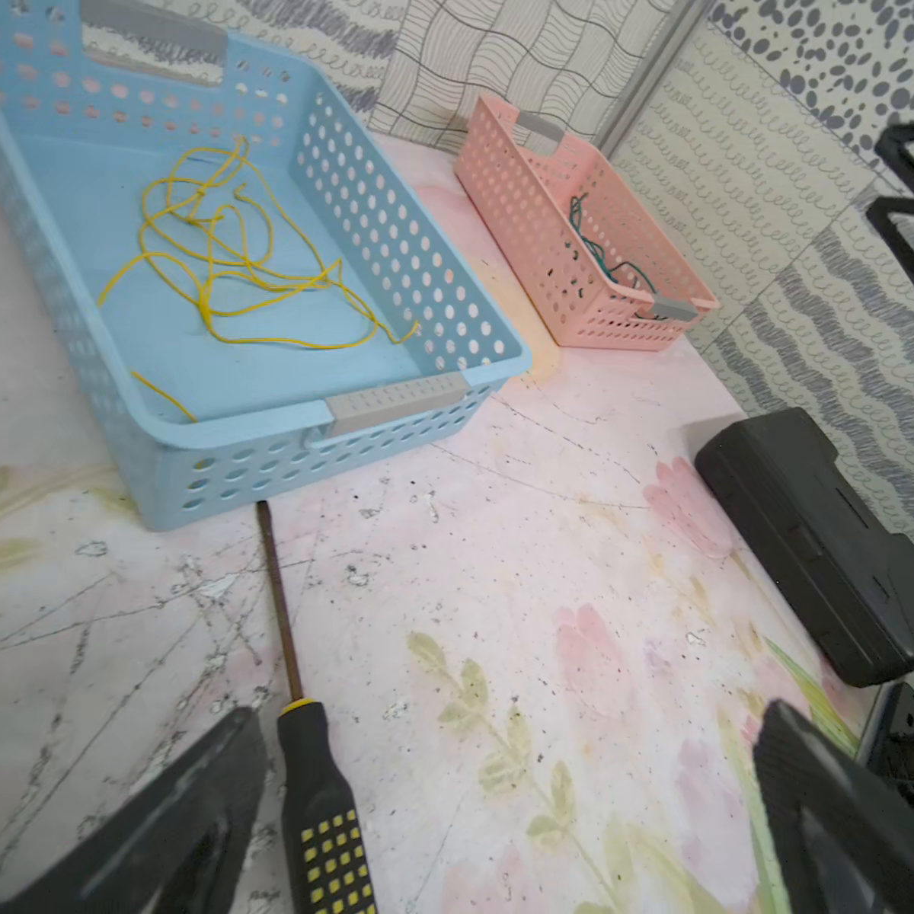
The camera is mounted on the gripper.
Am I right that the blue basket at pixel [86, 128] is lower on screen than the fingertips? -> no
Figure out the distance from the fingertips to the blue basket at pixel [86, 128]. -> about 42.4 centimetres
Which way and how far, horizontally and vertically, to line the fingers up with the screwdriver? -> left 6.4 centimetres, down 11.0 centimetres
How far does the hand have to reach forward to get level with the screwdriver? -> about 3.7 centimetres
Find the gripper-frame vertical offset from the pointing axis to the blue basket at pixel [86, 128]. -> up 10.9 centimetres
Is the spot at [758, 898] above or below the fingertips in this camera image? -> below
